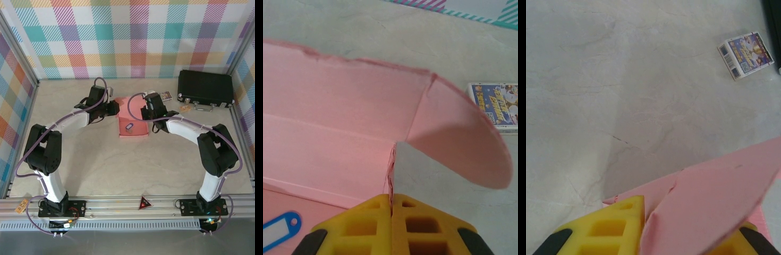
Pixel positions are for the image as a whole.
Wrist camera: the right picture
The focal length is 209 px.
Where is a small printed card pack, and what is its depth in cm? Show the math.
Position in the image: (746, 55)
Edges: (737, 37), (754, 72)
Apparent size = √((754 − 737)² + (72 − 37)²) = 39 px
Actual size ≈ 5.9 cm
Depth = focal length × actual size ÷ apparent size = 209 × 5.9 ÷ 39 = 31.6 cm
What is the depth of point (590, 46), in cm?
22.6
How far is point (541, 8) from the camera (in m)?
0.21
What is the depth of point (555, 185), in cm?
18.0
